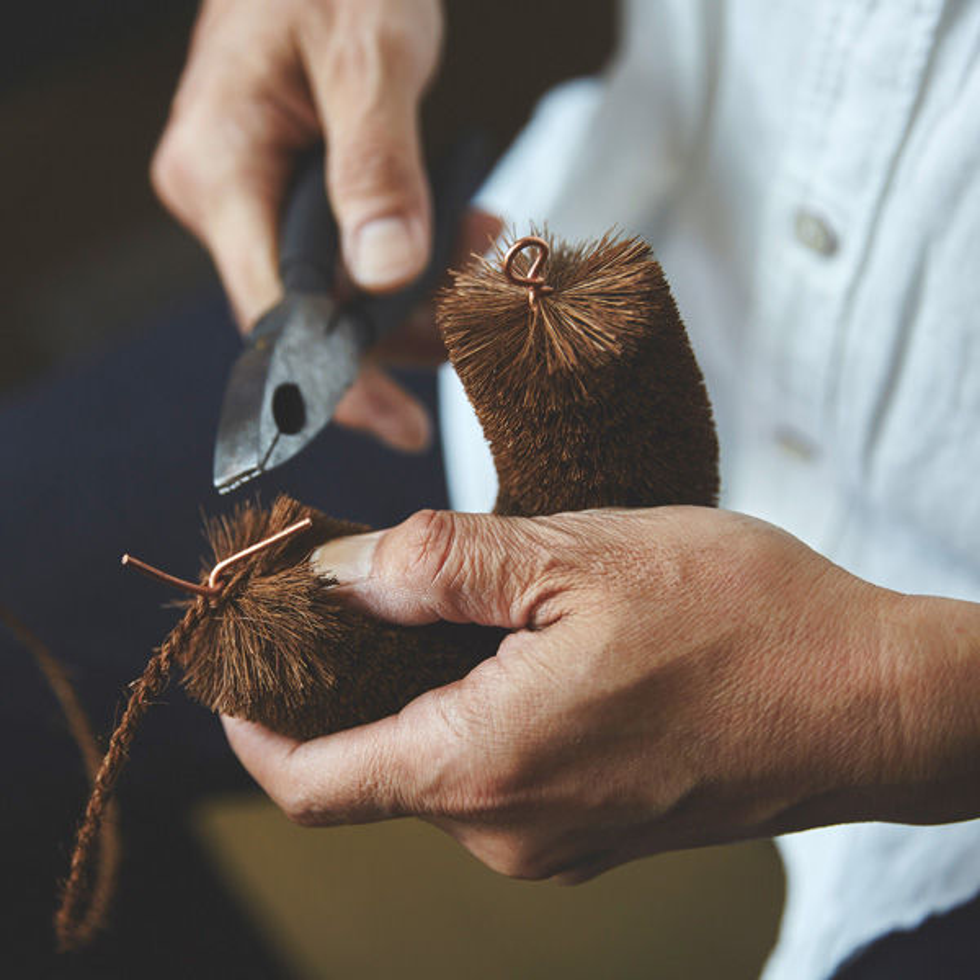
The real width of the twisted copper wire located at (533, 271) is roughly 1 cm.
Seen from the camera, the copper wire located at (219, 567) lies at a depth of 37 cm.
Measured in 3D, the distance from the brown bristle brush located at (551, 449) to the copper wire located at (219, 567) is 9 cm.
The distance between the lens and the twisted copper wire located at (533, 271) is 36 cm.
